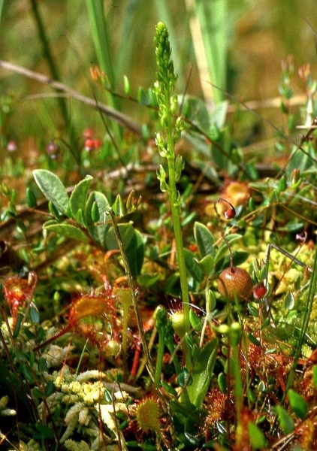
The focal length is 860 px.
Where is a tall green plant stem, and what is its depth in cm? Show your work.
Position in the image: (169, 154)
Endpoints: (160, 22), (187, 364)
Size in pixels = sqrt((187 - 160)^2 + (364 - 22)^2) = 343 px
Physical size ≈ 9.2 cm
Distance = focal length * physical size / size in pixels = 860 * 9.2 / 343 = 23.1 cm
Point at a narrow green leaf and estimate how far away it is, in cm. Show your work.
Position in the image: (203, 373)
Endpoints: (194, 404), (213, 338)
Size in pixels = sqrt((213 - 194)^2 + (404 - 338)^2) = 69 px
Physical size ≈ 2.0 cm
Distance = focal length * physical size / size in pixels = 860 * 2.0 / 69 = 24.9 cm
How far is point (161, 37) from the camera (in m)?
0.225
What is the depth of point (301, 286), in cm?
28.4
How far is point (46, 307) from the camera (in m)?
0.312
